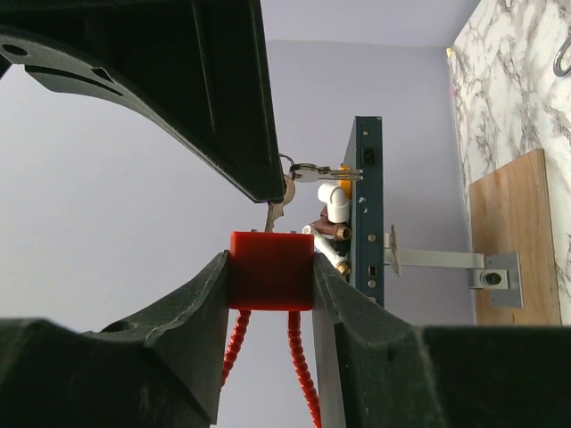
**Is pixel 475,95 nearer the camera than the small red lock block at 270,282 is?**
no

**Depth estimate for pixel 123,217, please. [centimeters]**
81.2

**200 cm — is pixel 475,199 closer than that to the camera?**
yes

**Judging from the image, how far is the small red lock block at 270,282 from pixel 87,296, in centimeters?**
77.8

